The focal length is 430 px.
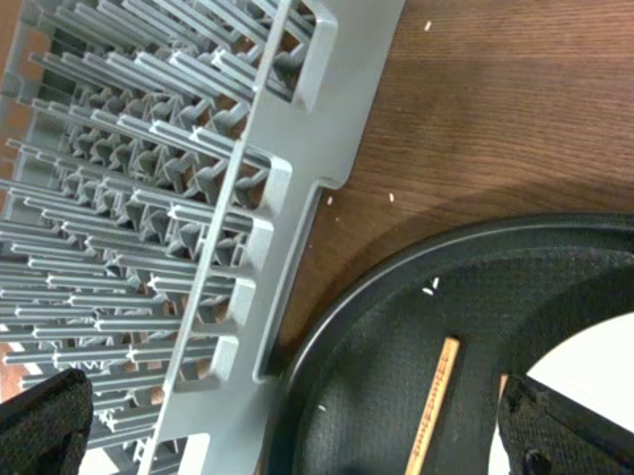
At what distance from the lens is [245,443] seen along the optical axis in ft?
1.02

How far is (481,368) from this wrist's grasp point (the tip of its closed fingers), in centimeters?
18.6

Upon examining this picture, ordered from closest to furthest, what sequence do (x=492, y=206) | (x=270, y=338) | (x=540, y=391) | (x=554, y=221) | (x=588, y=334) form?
(x=540, y=391) → (x=588, y=334) → (x=554, y=221) → (x=492, y=206) → (x=270, y=338)

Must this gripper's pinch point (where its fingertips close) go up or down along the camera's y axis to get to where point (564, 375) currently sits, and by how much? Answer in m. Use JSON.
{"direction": "down", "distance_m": 0.033}

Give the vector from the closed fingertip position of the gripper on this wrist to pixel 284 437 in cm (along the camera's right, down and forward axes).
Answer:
(-1.8, 10.9, 21.2)

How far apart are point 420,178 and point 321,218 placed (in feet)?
0.27

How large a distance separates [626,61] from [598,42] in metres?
0.02

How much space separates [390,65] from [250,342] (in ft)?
0.73

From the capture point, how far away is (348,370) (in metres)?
0.30

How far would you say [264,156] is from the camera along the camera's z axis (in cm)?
26.8

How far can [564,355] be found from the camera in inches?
8.26

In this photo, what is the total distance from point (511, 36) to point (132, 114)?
0.39m

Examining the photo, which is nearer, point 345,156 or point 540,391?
point 540,391

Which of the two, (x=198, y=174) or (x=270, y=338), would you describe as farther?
(x=198, y=174)

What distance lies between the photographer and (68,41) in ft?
1.85

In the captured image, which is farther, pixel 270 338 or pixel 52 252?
pixel 52 252

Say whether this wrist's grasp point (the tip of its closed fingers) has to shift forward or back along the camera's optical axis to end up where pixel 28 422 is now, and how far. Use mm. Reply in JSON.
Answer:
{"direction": "back", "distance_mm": 24}

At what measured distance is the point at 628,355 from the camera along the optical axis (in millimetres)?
206

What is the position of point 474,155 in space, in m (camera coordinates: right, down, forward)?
(0.098, -0.051, 0.272)

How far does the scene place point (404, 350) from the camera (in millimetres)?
276

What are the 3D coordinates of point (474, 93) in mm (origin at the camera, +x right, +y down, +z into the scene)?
(100, -92, 278)

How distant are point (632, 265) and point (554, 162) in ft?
0.22

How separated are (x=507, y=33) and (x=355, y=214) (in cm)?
14.9

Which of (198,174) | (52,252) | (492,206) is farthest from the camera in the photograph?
(52,252)

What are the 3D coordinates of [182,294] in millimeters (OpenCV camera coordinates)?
(-127, 54, 398)

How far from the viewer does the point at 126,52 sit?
1.723 ft

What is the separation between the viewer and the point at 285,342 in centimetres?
33.1
